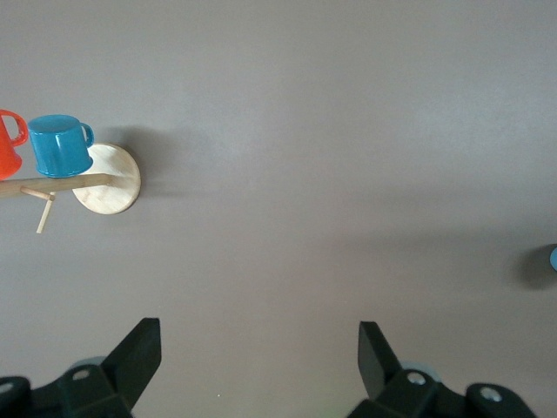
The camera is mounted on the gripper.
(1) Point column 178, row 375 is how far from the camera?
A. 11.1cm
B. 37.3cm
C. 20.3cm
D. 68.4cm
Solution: D.
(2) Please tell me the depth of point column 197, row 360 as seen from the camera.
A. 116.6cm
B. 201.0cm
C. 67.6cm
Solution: C.
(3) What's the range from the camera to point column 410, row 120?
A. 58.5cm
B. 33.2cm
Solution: A.
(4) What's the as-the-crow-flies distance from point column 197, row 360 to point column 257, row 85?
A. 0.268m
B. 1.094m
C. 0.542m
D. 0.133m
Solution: C.
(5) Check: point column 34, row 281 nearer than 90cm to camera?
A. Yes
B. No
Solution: A.
